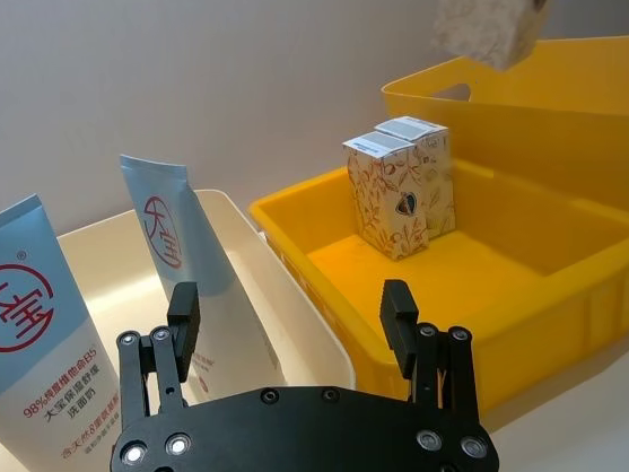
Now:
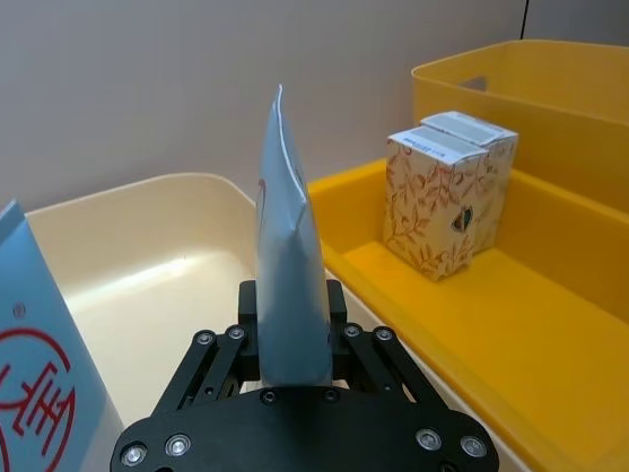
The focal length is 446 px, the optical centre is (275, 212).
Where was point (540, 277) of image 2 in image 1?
[490, 250]
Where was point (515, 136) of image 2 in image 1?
[445, 129]
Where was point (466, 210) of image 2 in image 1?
[408, 196]
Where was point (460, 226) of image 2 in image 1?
[405, 210]
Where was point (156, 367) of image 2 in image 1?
hidden
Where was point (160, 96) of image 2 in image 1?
[170, 134]
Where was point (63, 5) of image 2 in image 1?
[92, 77]
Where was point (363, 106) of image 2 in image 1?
[348, 123]
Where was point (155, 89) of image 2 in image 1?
[165, 129]
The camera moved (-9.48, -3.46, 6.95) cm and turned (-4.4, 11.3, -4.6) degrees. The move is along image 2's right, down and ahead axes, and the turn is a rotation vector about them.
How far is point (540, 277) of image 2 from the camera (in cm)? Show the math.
Match in image 1: (490, 250)
Lens distortion: small
Corrected for the turn = (490, 250) rotated by (4.4, -11.3, 4.6) degrees = (387, 227)
Disparity in x = 387 - 540 = -153 px
Pixels from centre = 387 - 275 = 112 px
Depth = (focal length · move right - pixels from centre · move ahead) / disparity = (446 · (-9.48) - 112 · 6.95) / (-153) = (-4228.08 - 778.4) / (-153) = -5006.48 / (-153) = 32.7 cm
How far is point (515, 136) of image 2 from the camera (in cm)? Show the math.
Match in image 1: (445, 129)
Lens distortion: small
Corrected for the turn = (445, 129) rotated by (4.4, -11.3, 4.6) degrees = (359, 108)
Disparity in x = 359 - 515 = -156 px
Pixels from centre = 359 - 275 = 84 px
Depth = (focal length · move right - pixels from centre · move ahead) / disparity = (446 · (-9.48) - 84 · 6.95) / (-156) = (-4228.08 - 583.8) / (-156) = -4811.88 / (-156) = 30.8 cm
